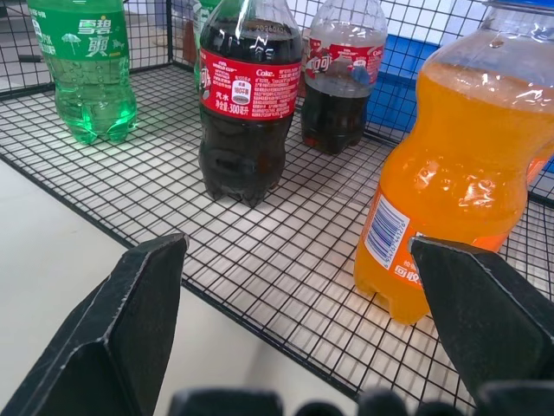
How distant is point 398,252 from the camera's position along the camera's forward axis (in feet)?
0.546

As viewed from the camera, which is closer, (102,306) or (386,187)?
(102,306)

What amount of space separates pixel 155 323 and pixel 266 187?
0.182 metres

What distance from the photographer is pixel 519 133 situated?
0.127m

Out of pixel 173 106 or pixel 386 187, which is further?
pixel 173 106

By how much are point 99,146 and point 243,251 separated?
17.4 centimetres

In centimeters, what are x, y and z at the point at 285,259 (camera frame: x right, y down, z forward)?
(0.7, 3.2, 21.9)

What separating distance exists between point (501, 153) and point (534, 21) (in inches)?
1.98

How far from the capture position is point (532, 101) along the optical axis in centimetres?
12.2

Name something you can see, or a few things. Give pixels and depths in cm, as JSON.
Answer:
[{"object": "cola bottle", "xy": [249, 104], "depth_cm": 20.3}]

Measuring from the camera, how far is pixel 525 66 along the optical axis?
124 mm

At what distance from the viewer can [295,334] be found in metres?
0.175

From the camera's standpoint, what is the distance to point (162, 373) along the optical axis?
0.078 m

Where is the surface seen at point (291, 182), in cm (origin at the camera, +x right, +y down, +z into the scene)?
(1.4, -2.3, 29.2)

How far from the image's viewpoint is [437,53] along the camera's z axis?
145mm

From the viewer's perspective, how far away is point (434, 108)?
5.52 inches

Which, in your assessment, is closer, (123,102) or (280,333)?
(280,333)

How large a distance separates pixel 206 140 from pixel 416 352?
177 millimetres
